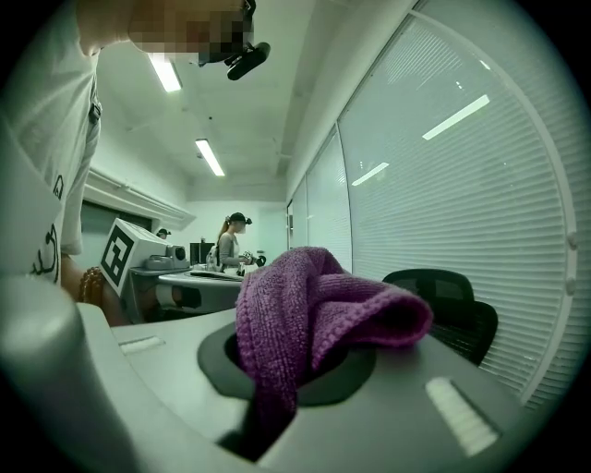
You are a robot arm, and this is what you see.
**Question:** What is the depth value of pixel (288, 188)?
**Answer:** About 3.719 metres.

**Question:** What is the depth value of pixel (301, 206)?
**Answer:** About 2.507 metres.

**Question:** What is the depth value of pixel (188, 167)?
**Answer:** About 3.144 metres.

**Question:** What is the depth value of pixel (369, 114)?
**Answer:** About 0.708 metres.

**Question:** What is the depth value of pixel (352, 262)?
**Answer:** About 1.023 metres.

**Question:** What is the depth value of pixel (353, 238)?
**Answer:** About 1.019 metres.

